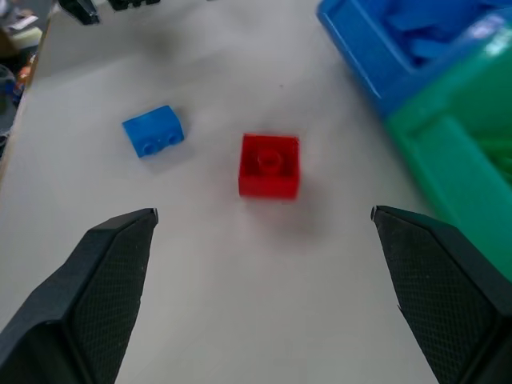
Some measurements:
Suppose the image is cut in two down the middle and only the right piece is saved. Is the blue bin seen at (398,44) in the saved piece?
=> yes
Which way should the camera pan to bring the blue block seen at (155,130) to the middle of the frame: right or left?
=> left
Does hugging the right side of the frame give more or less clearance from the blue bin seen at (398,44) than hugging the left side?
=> less
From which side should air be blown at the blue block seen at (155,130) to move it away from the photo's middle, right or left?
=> right
